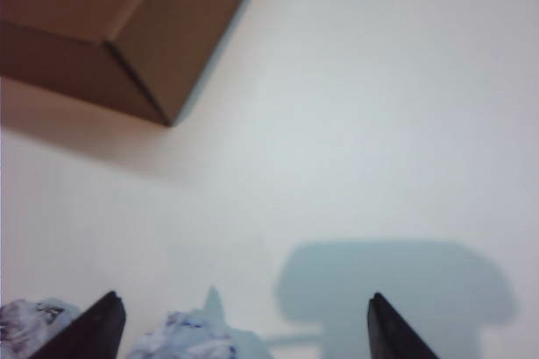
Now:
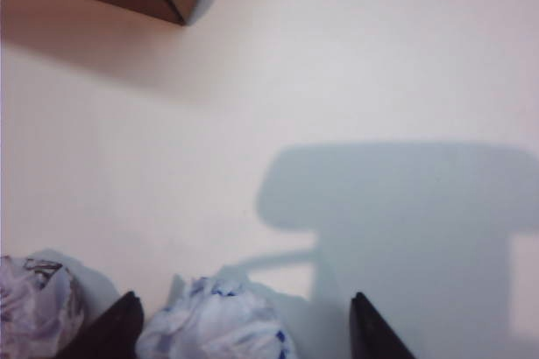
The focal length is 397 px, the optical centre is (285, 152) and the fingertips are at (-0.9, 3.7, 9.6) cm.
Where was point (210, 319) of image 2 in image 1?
[182, 343]
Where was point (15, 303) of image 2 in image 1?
[29, 335]
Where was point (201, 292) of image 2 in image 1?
[175, 323]
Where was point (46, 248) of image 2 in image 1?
[50, 297]
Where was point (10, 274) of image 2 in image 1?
[25, 312]
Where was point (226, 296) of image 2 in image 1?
[194, 327]
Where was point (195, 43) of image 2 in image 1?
[178, 139]
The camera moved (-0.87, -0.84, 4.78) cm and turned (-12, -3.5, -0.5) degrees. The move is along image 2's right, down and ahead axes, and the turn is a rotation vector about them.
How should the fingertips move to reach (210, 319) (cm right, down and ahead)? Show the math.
In image 1: (182, 343)
Lens distortion: small
Corrected for the turn = (182, 343) rotated by (12, 3.5, 0.5) degrees = (213, 246)
Disparity in y = 246 - 319 = -73 px
Pixels from centre = 246 - 152 = 94 px
Depth = (focal length × move down - pixels from centre × move ahead) / disparity = (397 × (-0.84) - 94 × 4.78) / (-73) = (-333.48 - 449.32) / (-73) = -782.8 / (-73) = 10.7 cm
Right of the camera = (x - centre x) × depth / focal length = (210 - 285) × 10.7 / 397 = -2.0 cm
Down from the camera = (y - centre y) × depth / focal length = (319 - 152) × 10.7 / 397 = 4.5 cm
Offset = (right, down, depth) - fingertips = (-2.0, 4.5, 10.7) - (-0.9, 3.7, 9.6) = (-1.1, 0.8, 1.1) cm
Is that point where the fingertips would close? maybe
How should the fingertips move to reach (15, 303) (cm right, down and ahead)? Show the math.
In image 1: (29, 335)
Lens distortion: small
Corrected for the turn = (29, 335) rotated by (12, 3.5, 0.5) degrees = (77, 236)
Disparity in y = 236 - 303 = -67 px
Pixels from centre = 236 - 152 = 84 px
Depth = (focal length × move down - pixels from centre × move ahead) / disparity = (397 × (-0.84) - 84 × 4.78) / (-67) = (-333.48 - 401.52) / (-67) = -735 / (-67) = 11.0 cm
Right of the camera = (x - centre x) × depth / focal length = (15 - 285) × 11.0 / 397 = -7.5 cm
Down from the camera = (y - centre y) × depth / focal length = (303 - 152) × 11.0 / 397 = 4.2 cm
Offset = (right, down, depth) - fingertips = (-7.5, 4.2, 11.0) - (-0.9, 3.7, 9.6) = (-6.6, 0.5, 1.4) cm
Is that point where the fingertips would close? no
